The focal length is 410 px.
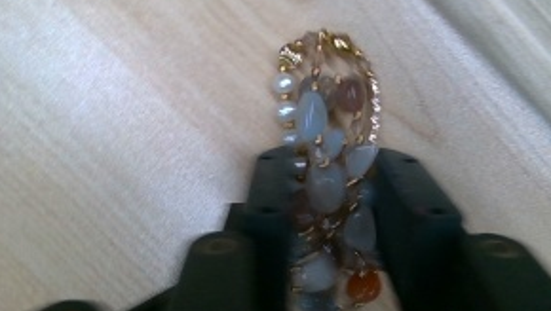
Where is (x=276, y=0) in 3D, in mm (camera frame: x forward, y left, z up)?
(104, 0, 38)

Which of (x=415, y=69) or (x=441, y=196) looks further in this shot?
(x=415, y=69)

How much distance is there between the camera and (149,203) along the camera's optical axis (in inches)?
4.37

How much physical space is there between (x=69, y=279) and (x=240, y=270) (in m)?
0.07

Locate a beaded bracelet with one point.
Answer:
[327,177]

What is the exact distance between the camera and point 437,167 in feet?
0.35

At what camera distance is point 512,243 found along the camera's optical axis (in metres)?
0.07

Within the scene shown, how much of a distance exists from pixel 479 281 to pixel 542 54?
2.81 inches

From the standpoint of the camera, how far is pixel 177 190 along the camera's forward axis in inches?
4.34

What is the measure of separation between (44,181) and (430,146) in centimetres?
10.2

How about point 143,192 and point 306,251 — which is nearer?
point 306,251

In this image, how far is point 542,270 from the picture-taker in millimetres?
61

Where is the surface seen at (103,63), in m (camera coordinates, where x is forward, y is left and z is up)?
(0.108, 0.043, 0.023)

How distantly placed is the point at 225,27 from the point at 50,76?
0.153 ft

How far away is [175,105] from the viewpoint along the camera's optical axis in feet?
0.35

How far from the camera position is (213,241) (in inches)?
2.86

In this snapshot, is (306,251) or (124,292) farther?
(124,292)

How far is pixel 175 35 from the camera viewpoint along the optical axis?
0.11 metres
